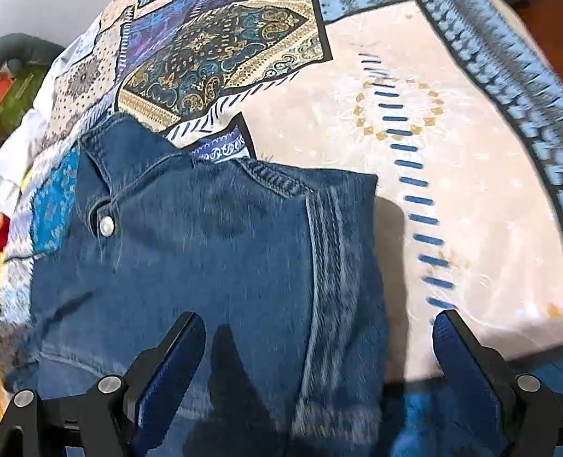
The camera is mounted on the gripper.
Any idea how far the point at 316,170 is from the quilt located at 478,182?
8.2 centimeters
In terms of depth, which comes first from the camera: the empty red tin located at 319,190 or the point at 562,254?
I don't see any empty red tin in this image.
Next: the jacket located at 205,263 or the point at 513,318, which is closer to the camera?
the point at 513,318
